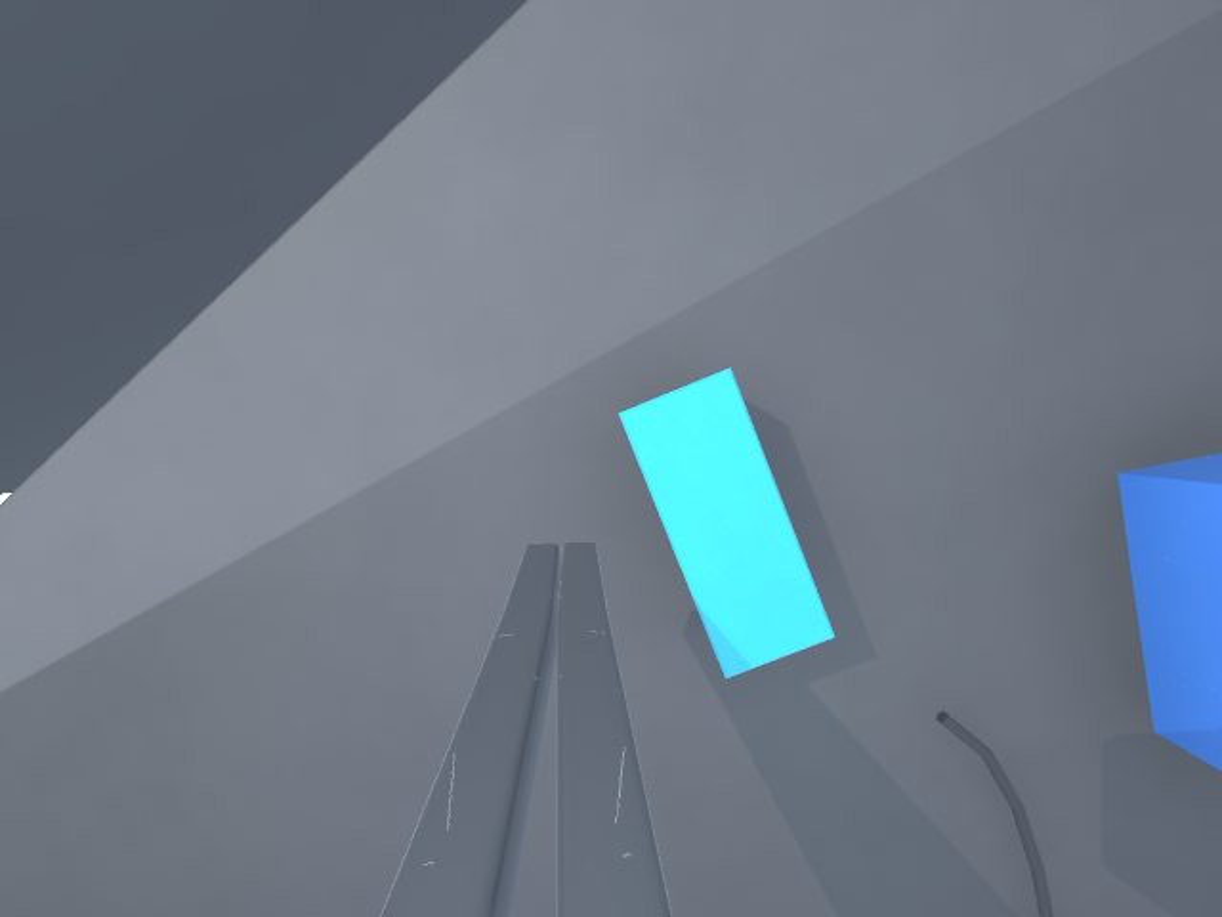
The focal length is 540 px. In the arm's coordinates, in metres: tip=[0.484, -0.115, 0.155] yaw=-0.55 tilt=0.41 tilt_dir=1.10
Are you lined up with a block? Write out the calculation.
Block: at (726, 524)
Where the gripper would land: (583, 513)
Gap right in the picture ≈ 0.040 m
Gap up in the picture ≈ 0.002 m
Picture right, in the arm's axes = (cos(yaw), sin(yaw)) = (cos(-0.55), sin(-0.55)) = (0.853, -0.523)
Picture up, in the arm's axes = (-sin(yaw), cos(yaw)) = (0.523, 0.853)
Move = gap right * picture right + gap up * picture up = 0.040 * (0.853, -0.523) + 0.002 * (0.523, 0.853) = (0.035, -0.019) m
Target = tip + move = (0.484, -0.115) + (0.035, -0.019) = (0.519, -0.134) m
Length of the move = sqrt(0.035^2 + (-0.019)^2) = 0.040 m
Lined up (within 0.02 m)? 0.040 >= 0.02, so no
